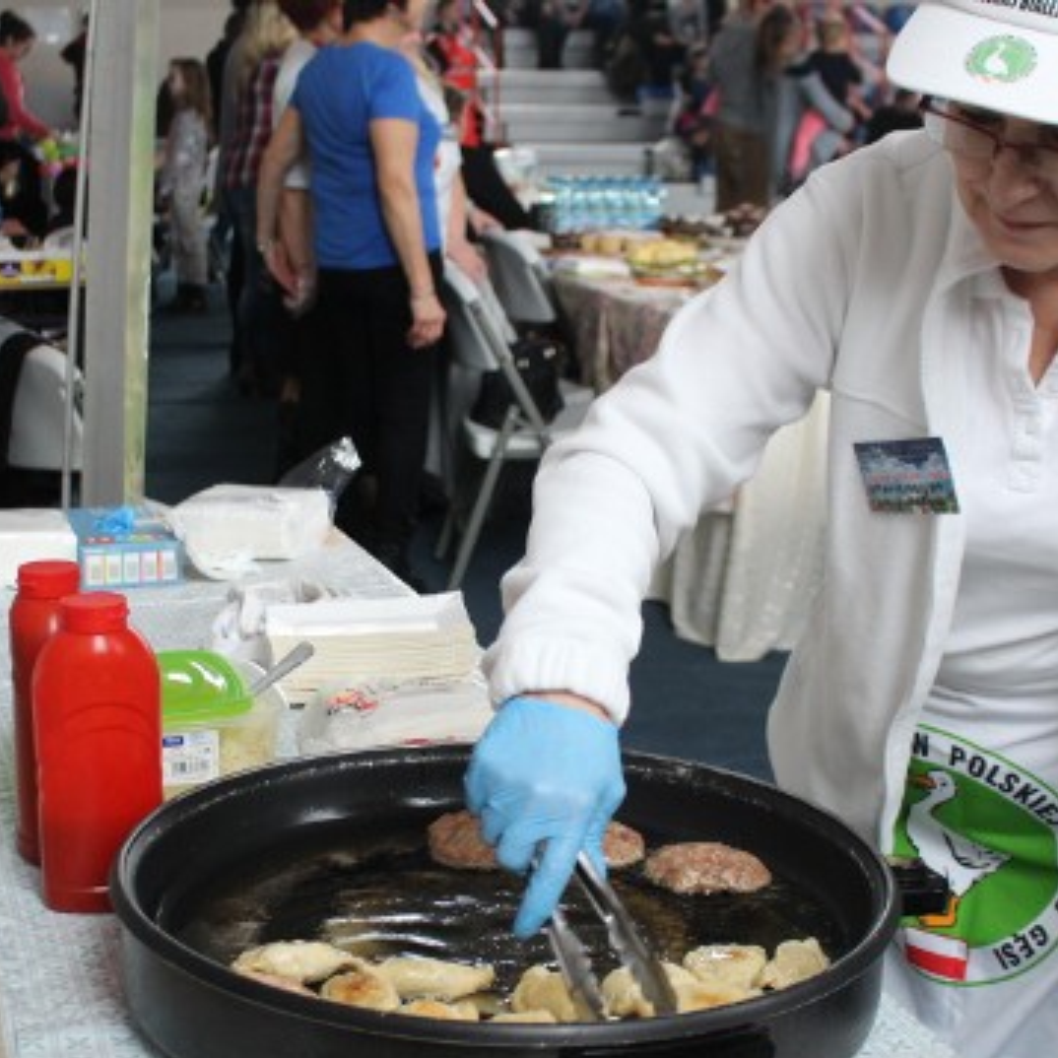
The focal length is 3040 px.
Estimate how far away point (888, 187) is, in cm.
233.0
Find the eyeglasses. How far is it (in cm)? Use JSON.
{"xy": [1029, 155], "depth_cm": 207.7}
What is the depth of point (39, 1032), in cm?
196.3
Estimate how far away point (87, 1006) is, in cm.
200.0
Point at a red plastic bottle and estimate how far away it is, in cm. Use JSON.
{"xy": [93, 746], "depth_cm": 209.3}
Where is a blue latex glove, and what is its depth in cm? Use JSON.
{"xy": [545, 796], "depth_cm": 192.0}
